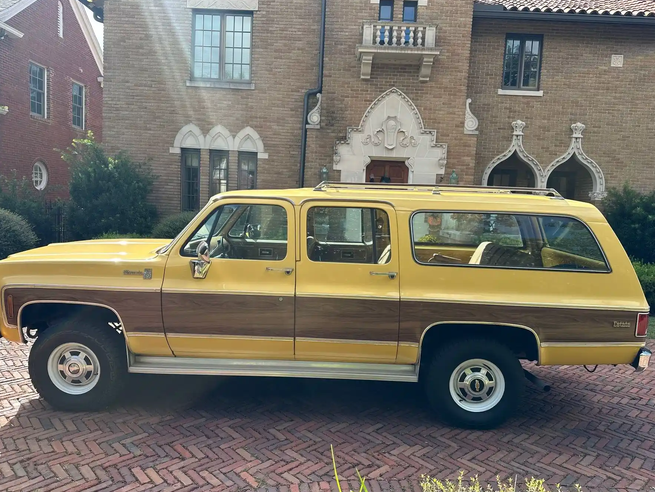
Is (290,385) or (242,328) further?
(290,385)

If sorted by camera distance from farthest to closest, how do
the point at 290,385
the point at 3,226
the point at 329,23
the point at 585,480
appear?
the point at 329,23, the point at 3,226, the point at 290,385, the point at 585,480

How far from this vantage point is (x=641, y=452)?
4115mm

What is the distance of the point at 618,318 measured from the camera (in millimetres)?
4080

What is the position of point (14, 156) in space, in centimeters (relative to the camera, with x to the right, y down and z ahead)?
(-1092, -312, 1627)

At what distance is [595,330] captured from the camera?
4.11 m

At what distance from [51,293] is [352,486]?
3.07 meters

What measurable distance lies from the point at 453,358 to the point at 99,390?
3.23 metres

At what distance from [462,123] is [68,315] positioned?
34.6 ft

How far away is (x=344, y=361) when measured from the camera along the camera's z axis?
4285 millimetres

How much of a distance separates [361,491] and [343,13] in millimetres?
11967

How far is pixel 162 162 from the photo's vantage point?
12744mm

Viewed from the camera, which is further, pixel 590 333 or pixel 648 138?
pixel 648 138

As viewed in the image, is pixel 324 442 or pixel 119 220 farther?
pixel 119 220

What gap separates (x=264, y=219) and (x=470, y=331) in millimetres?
2177

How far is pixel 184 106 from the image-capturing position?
41.3ft

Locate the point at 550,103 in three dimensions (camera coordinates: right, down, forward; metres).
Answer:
(6.15, -3.92, 13.06)

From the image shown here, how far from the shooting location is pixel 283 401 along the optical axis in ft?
15.7

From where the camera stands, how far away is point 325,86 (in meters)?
12.3

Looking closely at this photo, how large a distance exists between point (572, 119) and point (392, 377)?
11.8m

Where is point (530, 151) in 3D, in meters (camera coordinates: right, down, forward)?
(5.62, -2.62, 13.16)

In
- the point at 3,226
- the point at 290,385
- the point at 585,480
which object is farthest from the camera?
the point at 3,226

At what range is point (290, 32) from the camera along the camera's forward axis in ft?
40.7
